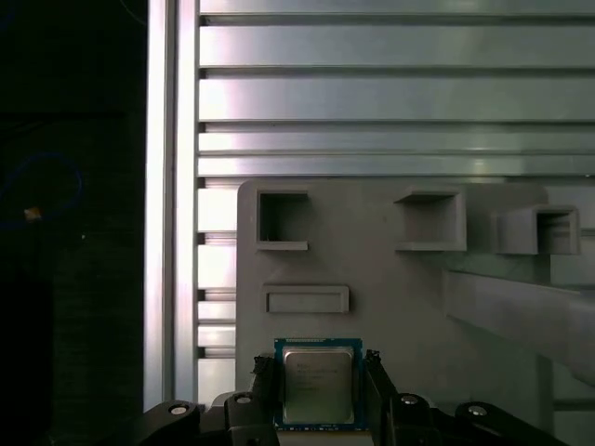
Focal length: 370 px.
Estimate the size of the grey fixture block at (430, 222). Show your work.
Actual size ≈ 3.9 cm
Edges: (430, 185), (430, 250)
Apparent size = 250 - 185 = 65 px
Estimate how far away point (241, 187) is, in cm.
25.7
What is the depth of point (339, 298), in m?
0.242
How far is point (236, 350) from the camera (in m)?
0.250
